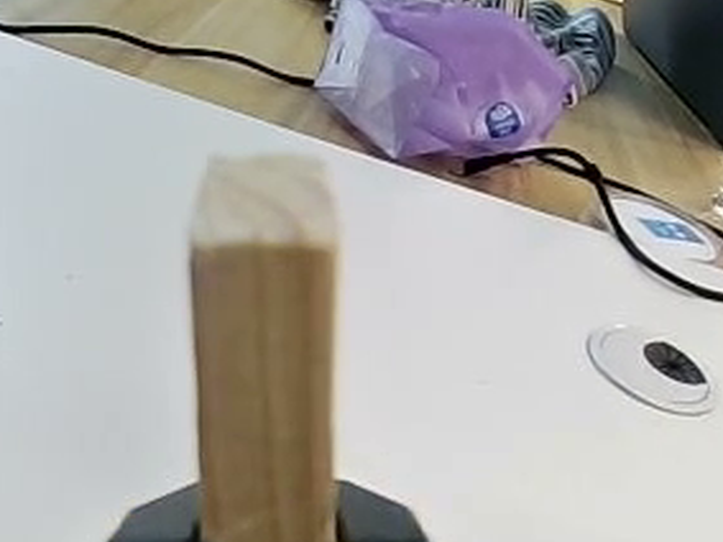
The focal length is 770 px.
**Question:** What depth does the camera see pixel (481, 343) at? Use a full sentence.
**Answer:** Measured from the camera, pixel (481, 343) is 13.6 inches away.

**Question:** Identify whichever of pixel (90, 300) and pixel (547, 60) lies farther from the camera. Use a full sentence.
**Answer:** Seen from the camera, of pixel (90, 300) and pixel (547, 60) the further one is pixel (547, 60).

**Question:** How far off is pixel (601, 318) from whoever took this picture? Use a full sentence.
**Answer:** Pixel (601, 318) appears at a camera distance of 15.8 inches.

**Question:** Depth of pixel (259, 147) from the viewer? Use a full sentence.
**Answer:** Pixel (259, 147) has a depth from the camera of 17.5 inches.

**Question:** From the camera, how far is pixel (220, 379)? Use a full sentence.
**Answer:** Looking through the camera, pixel (220, 379) is about 2.6 inches away.

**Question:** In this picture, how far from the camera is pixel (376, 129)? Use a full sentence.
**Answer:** Seen from the camera, pixel (376, 129) lies at a depth of 20.2 inches.

